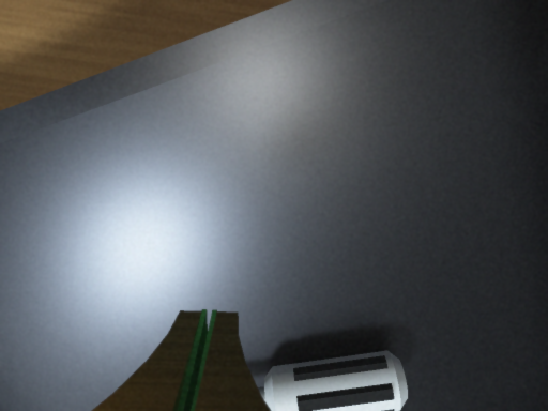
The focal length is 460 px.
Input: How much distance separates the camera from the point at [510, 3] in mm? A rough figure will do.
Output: 117 mm
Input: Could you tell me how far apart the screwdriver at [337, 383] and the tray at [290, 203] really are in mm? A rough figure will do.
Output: 57 mm
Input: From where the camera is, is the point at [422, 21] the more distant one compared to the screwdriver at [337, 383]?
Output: No
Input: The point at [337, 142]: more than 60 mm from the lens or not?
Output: Yes
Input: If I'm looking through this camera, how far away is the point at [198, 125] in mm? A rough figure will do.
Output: 127 mm
